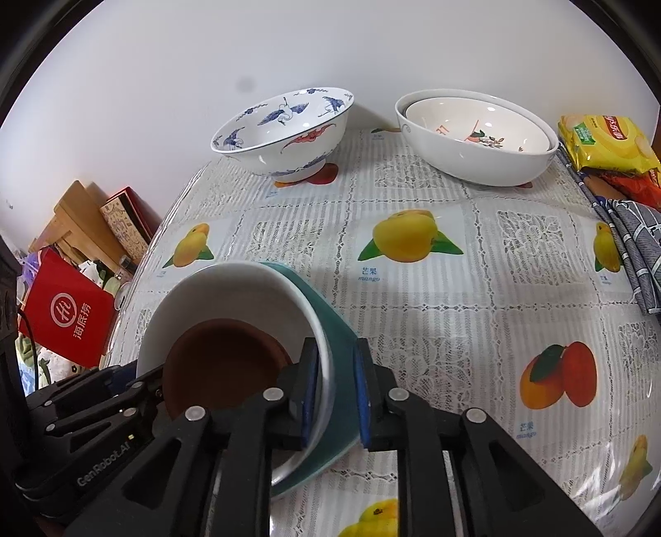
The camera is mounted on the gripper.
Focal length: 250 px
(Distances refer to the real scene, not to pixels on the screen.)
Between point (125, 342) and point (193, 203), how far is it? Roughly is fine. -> Just about 0.22 m.
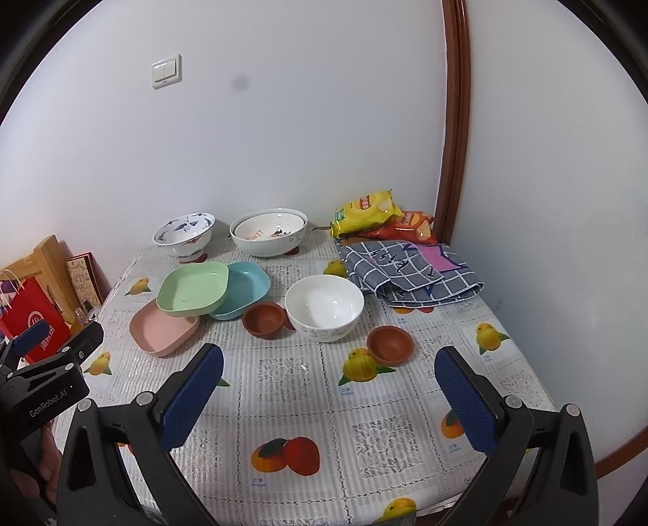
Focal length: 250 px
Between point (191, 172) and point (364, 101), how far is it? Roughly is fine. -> Just about 0.51 m.
